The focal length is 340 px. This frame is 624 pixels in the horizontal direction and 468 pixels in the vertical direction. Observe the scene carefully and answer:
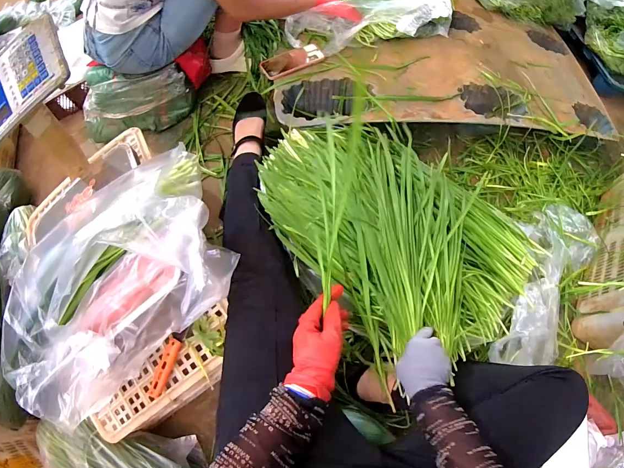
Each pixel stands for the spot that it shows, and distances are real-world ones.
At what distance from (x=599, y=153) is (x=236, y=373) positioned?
1.359m

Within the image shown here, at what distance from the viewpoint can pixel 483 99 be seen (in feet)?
2.725

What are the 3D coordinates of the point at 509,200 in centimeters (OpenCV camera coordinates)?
(53.8, -10.7, 81.1)

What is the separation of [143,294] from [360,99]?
2.103 feet

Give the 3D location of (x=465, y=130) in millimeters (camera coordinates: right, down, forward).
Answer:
(425, -310, 862)

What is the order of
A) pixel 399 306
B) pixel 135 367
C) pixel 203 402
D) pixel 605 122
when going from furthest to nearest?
pixel 605 122, pixel 203 402, pixel 399 306, pixel 135 367

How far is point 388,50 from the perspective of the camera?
2.780 ft

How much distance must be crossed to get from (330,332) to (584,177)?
1.007m

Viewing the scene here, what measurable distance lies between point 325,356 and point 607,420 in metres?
0.756

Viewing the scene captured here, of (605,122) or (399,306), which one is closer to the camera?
(399,306)

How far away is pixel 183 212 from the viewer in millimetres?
366

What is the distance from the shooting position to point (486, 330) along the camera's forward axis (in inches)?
22.00

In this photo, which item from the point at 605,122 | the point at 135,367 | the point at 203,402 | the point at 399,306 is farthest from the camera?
the point at 605,122

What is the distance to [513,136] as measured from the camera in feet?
2.825

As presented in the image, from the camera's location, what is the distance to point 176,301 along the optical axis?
477 mm

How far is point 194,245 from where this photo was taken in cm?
37.1

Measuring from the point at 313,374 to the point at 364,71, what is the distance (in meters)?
0.740

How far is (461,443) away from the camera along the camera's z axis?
0.325 meters

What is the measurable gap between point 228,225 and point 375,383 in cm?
41.4

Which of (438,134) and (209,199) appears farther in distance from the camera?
(438,134)

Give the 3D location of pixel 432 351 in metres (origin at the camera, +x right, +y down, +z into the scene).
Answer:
(0.176, 0.176, 0.456)

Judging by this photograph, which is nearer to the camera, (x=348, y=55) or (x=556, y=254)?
(x=556, y=254)

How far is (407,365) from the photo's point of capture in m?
0.456
